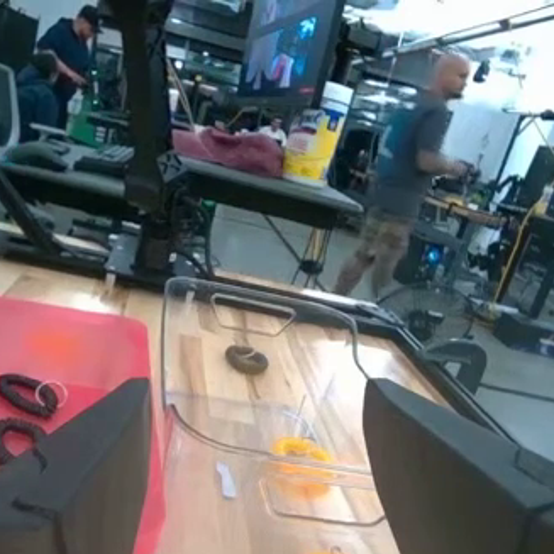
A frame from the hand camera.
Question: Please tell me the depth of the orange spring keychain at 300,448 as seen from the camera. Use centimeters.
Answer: 46.1

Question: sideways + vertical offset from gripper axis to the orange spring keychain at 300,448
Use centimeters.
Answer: 6.1 to the right, 21.7 down

